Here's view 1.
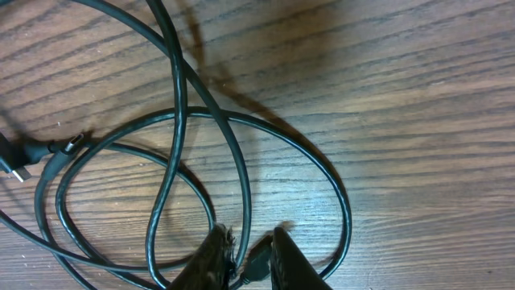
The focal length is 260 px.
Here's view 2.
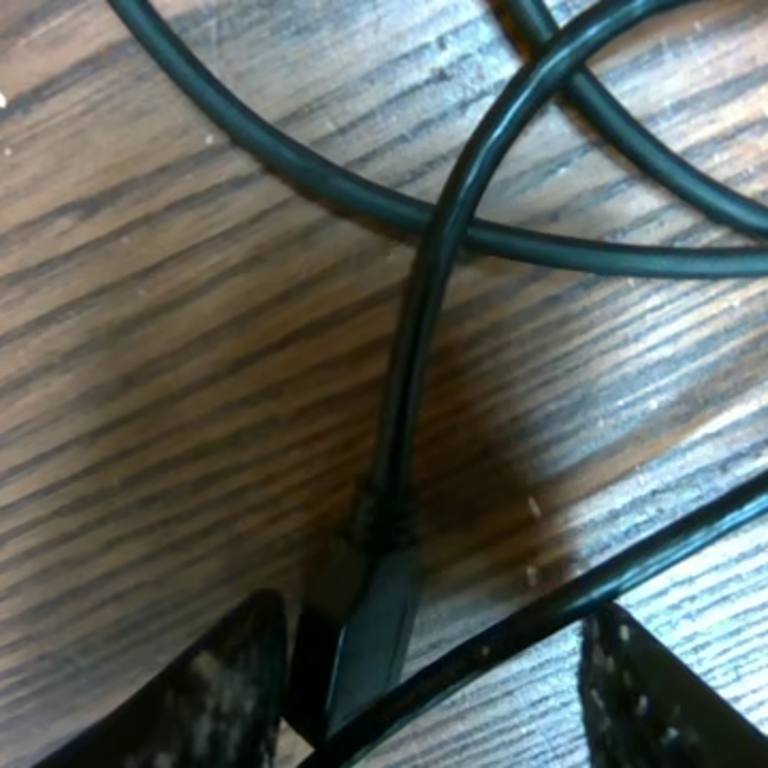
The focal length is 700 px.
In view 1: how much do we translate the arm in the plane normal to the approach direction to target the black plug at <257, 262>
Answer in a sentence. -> Correction is 0.001 meters to the right and 0.064 meters down.
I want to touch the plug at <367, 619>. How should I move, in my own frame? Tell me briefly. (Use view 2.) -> 0.009 meters to the left, 0.005 meters up and 0.003 meters back.
